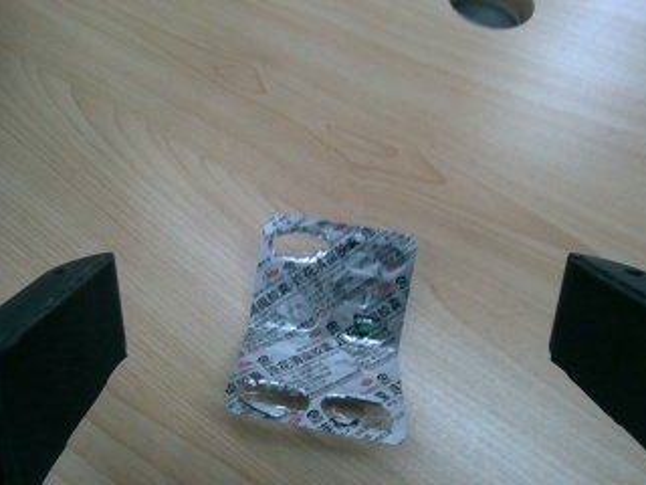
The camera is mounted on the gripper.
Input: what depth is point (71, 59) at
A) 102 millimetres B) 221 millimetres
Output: B
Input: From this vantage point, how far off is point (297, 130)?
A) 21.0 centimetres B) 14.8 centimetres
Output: A
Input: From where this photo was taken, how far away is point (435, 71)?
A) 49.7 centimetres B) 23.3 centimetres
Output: B
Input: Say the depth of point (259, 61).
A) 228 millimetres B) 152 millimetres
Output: A
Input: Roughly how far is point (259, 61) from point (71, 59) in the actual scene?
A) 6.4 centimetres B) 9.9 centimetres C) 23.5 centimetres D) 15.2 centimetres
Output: B
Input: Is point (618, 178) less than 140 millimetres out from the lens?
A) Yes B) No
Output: B
